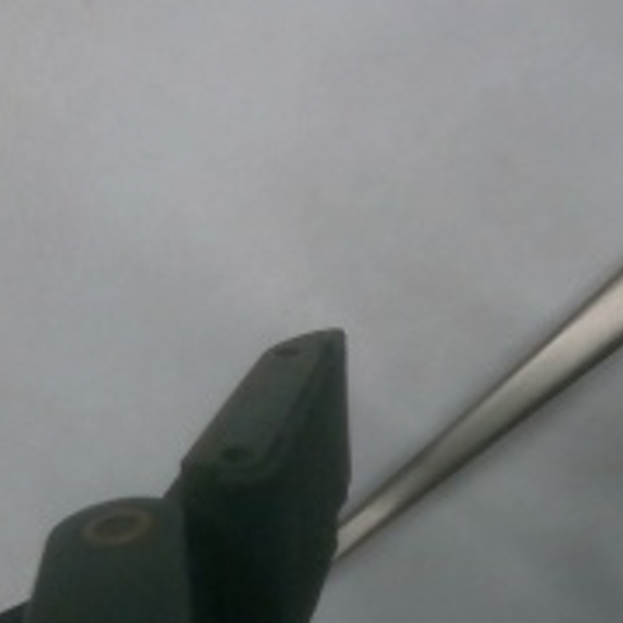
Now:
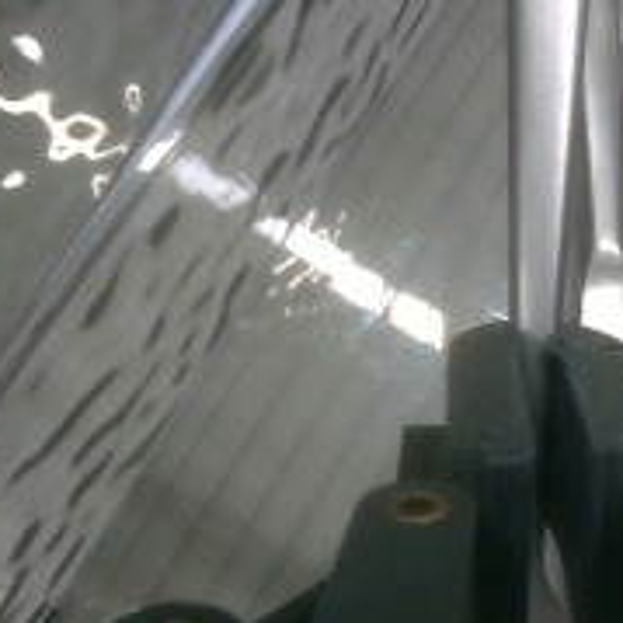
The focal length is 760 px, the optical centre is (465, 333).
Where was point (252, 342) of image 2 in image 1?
out of view
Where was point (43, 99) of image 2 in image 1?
out of view
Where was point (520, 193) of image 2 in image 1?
moved
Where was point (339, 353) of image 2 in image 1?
out of view
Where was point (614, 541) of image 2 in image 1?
on the gripper
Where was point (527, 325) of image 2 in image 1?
moved
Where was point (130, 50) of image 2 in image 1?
out of view
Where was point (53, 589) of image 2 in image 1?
out of view
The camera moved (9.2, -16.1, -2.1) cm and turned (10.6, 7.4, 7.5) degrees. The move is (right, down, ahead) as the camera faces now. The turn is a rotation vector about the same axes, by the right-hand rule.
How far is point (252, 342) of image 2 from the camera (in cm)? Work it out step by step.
In image 1: out of view, so can't triangulate
Depth: about 18.2 cm
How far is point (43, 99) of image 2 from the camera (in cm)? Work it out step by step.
In image 1: out of view, so can't triangulate
Depth: about 14.4 cm
